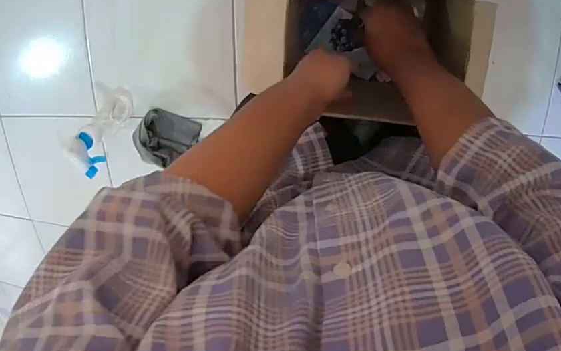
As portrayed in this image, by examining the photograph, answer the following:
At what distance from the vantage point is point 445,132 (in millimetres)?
419

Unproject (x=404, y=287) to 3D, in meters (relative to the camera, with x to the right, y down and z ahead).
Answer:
(0.071, 0.065, 0.223)

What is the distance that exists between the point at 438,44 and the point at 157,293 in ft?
1.763

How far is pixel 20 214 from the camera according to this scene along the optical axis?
0.978m

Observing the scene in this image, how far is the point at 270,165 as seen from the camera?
1.352 feet

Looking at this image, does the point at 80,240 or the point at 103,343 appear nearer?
the point at 103,343

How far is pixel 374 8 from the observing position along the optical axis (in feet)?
1.700

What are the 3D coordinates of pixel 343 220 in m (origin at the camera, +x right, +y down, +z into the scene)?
(0.048, 0.034, 0.309)

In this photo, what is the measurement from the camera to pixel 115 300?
0.235 metres

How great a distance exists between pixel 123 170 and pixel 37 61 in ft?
1.009

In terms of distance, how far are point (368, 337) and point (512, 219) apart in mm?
148

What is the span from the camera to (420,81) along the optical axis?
44.7 cm

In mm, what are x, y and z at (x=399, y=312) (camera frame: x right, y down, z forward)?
(64, 75, 210)

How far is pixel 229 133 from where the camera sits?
0.378 metres

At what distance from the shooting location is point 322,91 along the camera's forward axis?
0.443 metres

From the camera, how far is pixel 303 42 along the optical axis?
621mm

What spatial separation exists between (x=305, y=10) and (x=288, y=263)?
0.458 m

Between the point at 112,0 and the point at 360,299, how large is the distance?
69.3 cm

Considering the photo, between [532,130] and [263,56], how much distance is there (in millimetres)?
562
